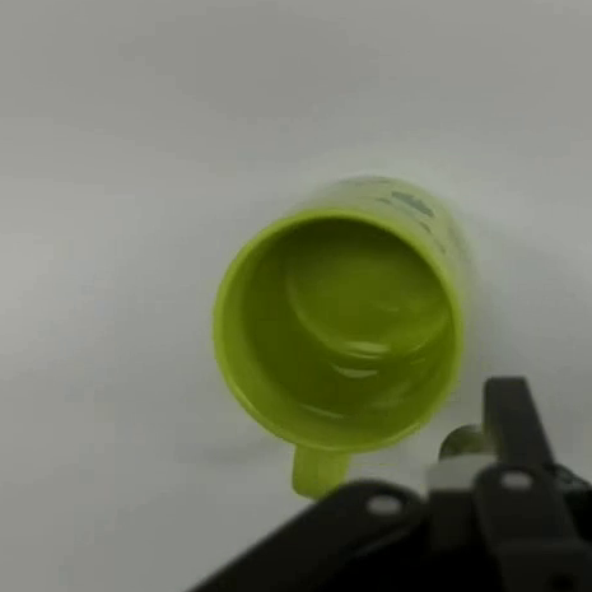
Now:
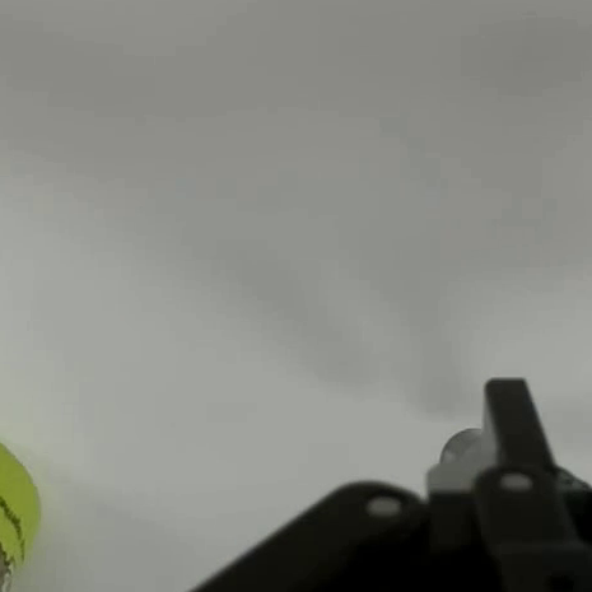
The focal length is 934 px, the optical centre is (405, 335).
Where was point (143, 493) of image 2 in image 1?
[570, 234]
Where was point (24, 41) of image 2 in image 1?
out of view
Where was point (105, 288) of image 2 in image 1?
[536, 7]
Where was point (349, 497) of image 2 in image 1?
on the gripper
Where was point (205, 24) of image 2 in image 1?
out of view
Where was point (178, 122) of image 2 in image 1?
out of view
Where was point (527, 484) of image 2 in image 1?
on the gripper
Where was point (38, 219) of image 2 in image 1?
out of view
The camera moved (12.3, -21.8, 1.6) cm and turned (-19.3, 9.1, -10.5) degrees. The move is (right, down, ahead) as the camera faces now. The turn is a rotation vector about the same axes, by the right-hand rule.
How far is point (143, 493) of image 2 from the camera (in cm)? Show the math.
Match in image 1: (570, 234)
Lens distortion: small
Without the rotation = (570, 234) rotated by (19.3, -9.1, 10.5) degrees = (475, -82)
Parallax in y = -82 - 493 = -575 px
Pixels from centre = -82 - 335 = -417 px
Depth = (focal length * move down - pixels from centre * move ahead) / parallax = (934 * (-21.8) - (-417) * 1.6) / (-575) = (-20361.2 - (-667.2)) / (-575) = -19694 / (-575) = 34.3 cm
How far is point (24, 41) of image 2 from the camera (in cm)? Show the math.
Match in image 1: out of view, so can't triangulate
Estimated depth: about 24.6 cm
